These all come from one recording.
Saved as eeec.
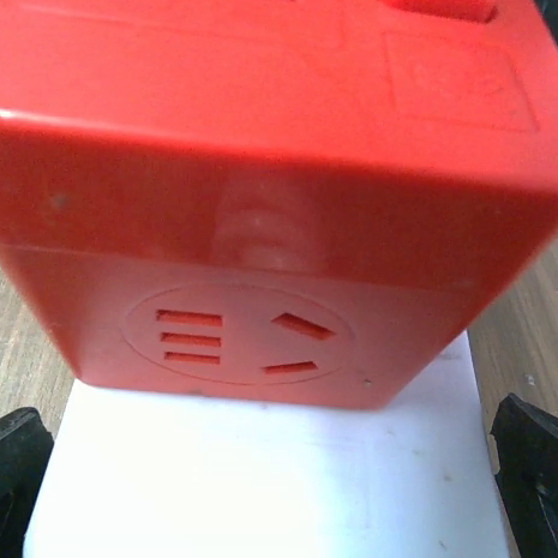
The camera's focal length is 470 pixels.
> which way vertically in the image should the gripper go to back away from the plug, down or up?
down
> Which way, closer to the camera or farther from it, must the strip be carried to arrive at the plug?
closer
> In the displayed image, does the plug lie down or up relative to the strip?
up
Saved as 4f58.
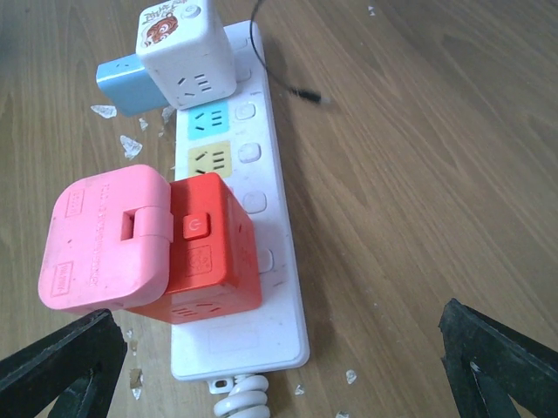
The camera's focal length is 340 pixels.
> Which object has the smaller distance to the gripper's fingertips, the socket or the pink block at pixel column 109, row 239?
the pink block
